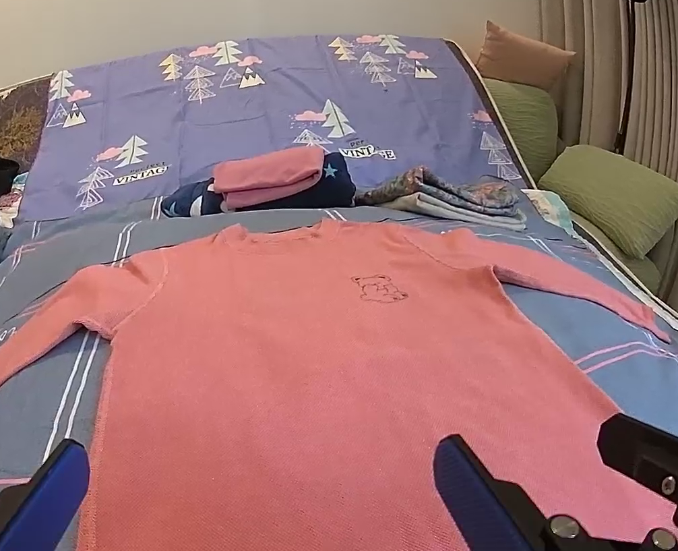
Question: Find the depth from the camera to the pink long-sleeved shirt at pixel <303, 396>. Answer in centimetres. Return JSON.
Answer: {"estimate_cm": 27}

